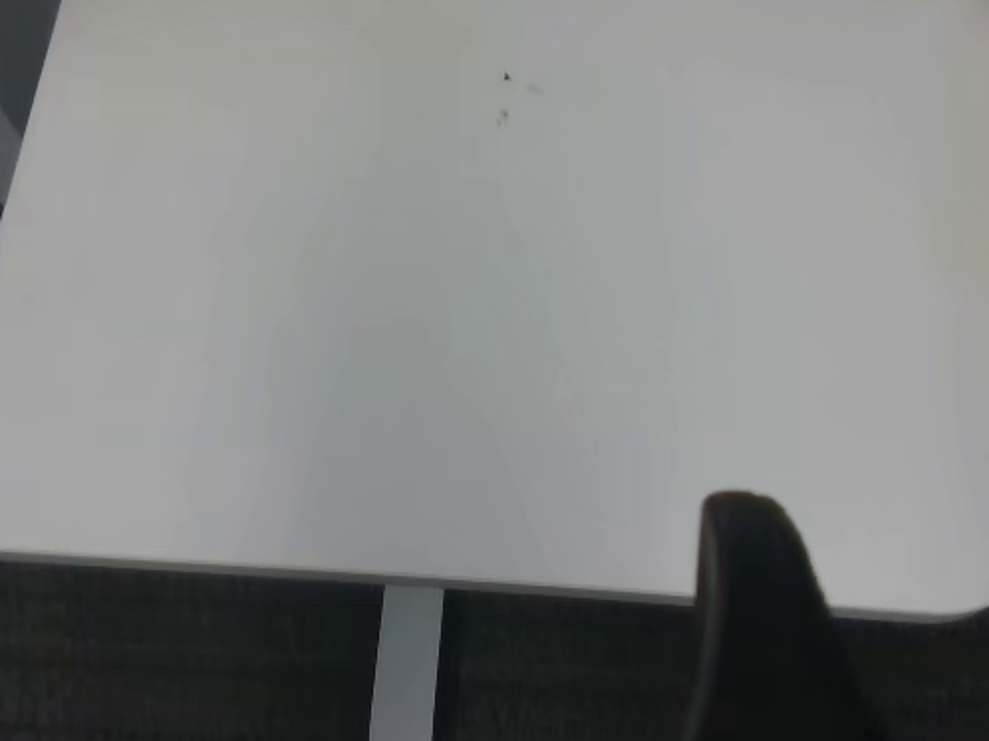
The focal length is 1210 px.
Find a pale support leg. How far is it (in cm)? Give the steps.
Position in the image: (404, 704)
Edges: (376, 668), (436, 673)
Span in pixels = √((436 - 376)² + (673 - 668)²) = 60 px
Physical span ≈ 6.5 cm
Distance from the camera = focal length · physical span / span in pixels = 1210 · 6.5 / 60 = 131.1 cm
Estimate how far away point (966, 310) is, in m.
0.516
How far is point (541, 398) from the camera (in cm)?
50.4
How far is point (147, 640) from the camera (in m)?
1.354
